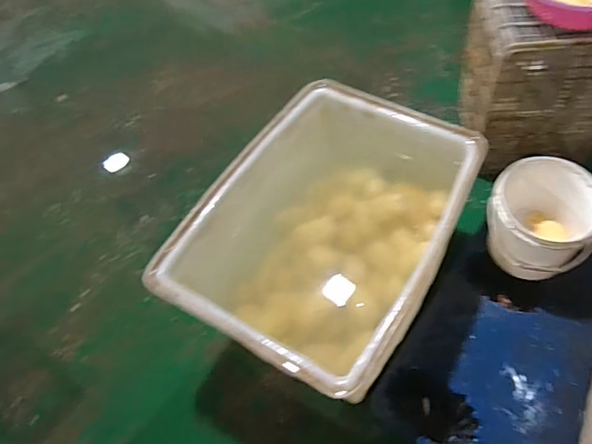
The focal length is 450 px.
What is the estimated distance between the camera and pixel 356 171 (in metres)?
1.438

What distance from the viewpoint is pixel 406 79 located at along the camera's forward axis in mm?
2422

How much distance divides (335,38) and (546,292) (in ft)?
6.077

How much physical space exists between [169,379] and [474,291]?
100.2 cm

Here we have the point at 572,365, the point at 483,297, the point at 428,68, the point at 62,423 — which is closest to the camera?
the point at 572,365

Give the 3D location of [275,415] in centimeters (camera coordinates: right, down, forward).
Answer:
(-5.0, 61.2, 154.4)

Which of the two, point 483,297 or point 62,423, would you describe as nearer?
point 483,297

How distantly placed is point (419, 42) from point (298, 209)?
145.1cm

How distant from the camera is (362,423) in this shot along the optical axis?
5.097 ft

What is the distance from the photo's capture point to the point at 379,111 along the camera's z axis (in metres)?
1.313

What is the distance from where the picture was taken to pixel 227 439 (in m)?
1.544

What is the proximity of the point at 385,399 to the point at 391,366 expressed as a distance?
8.4cm

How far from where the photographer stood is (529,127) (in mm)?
1403

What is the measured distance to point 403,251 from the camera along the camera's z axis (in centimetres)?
129.7

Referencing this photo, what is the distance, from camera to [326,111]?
1.357 m

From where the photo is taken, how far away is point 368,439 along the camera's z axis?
5.049 feet

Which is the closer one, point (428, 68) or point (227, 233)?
point (227, 233)

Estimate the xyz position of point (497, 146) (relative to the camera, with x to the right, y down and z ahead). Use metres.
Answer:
(0.692, -0.262, 1.450)

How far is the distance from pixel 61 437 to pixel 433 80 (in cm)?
215.0

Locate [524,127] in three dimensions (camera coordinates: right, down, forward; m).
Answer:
(0.775, -0.319, 1.407)

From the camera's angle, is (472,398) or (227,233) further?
(227,233)

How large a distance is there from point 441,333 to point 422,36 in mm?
1695

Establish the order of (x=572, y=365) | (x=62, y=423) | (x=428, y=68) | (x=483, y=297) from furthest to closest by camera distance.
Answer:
1. (x=428, y=68)
2. (x=62, y=423)
3. (x=483, y=297)
4. (x=572, y=365)
